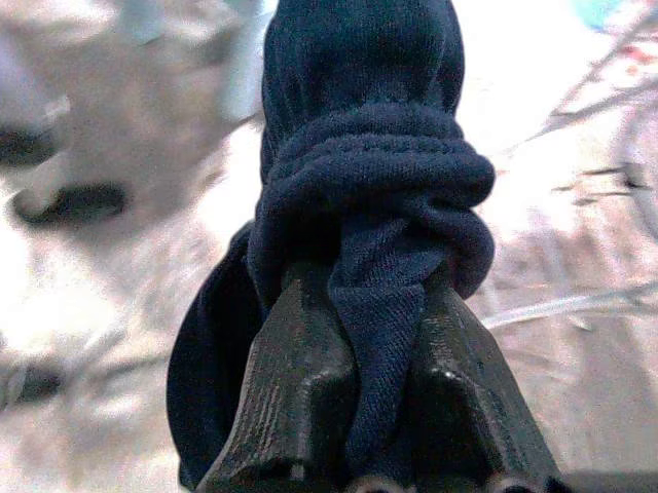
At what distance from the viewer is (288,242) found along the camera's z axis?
3.30 inches

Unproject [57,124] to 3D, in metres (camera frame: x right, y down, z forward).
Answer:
(-0.300, -0.130, 0.462)

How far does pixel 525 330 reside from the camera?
96.6 centimetres

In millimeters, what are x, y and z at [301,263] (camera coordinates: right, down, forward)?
(-5, 4, 78)

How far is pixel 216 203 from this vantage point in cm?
80.5

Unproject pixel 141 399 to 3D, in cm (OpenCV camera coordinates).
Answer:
(-30.0, 25.1, 66.9)

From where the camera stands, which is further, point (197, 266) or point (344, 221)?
point (197, 266)

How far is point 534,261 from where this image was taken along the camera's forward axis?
1.036m

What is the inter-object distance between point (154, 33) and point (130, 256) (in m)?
0.473

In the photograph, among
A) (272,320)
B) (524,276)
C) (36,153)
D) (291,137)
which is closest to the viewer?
(272,320)

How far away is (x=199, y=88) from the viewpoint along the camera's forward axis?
2.829 ft

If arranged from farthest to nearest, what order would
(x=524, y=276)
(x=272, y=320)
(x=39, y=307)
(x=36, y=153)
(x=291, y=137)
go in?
(x=524, y=276), (x=39, y=307), (x=36, y=153), (x=291, y=137), (x=272, y=320)

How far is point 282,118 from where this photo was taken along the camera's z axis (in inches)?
3.81

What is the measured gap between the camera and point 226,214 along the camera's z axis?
2.641 feet

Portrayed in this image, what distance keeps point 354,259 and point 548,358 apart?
106.9 cm

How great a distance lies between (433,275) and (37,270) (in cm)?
79.4

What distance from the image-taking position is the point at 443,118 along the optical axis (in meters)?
0.084

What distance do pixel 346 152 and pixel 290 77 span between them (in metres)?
0.029

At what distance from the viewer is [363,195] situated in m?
0.070

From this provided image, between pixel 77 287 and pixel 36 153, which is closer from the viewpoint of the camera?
pixel 36 153

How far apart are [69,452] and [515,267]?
3.141ft

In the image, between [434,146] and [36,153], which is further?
[36,153]

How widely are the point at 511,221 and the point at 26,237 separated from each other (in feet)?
3.348
